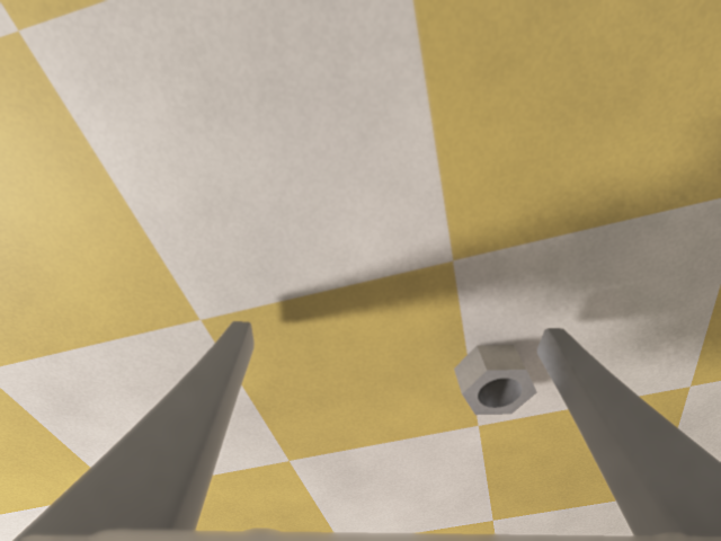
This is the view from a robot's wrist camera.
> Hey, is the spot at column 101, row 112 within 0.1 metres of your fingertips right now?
yes
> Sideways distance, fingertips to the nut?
That's 0.027 metres to the right.
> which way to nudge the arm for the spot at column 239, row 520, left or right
That's left.
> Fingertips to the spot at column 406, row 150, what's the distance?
Around 0.039 metres to the spot at column 406, row 150.
